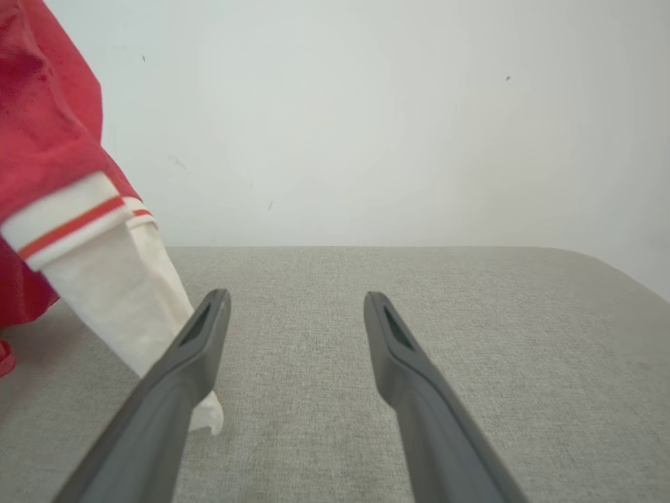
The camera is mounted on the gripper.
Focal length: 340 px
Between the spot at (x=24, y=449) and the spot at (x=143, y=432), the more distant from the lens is the spot at (x=24, y=449).
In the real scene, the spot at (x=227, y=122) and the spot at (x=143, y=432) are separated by 0.57 meters, point to point.
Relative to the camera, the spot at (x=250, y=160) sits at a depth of 0.58 meters.
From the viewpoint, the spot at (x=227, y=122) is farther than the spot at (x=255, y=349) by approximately 0.30 meters.
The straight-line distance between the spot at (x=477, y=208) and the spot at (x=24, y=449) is 0.65 meters.
